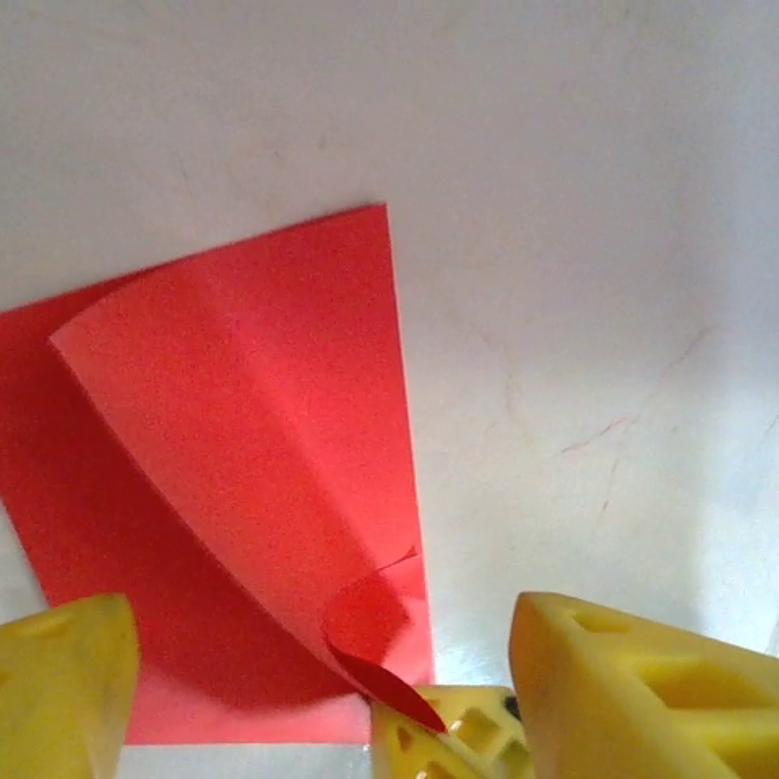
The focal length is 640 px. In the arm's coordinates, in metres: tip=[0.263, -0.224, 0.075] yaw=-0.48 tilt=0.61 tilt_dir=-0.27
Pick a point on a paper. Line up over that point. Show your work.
Paper: at (200, 471)
Going straight down, the gripper lands at: (171, 479)
Gap right in the image ≈ 0.007 m
Gap up in the image ≈ 0.000 m
Image right, in the arm's axes = (cos(yaw), sin(yaw)) = (cos(-0.48), sin(-0.48)) = (0.887, -0.462)
Image up, in the arm's axes = (-sin(yaw), cos(yaw)) = (0.462, 0.887)
Move = gap right × image right + gap up × image up = 0.007 × (0.887, -0.462) + 0.000 × (0.462, 0.887) = (0.006, -0.003) m
Target = tip + move = (0.263, -0.224) + (0.006, -0.003) = (0.269, -0.227) m
Length of the move = √(0.006² + (-0.003)²) = 0.007 m
Already lined up (within 0.02 m)? 0.007 < 0.02, so yes
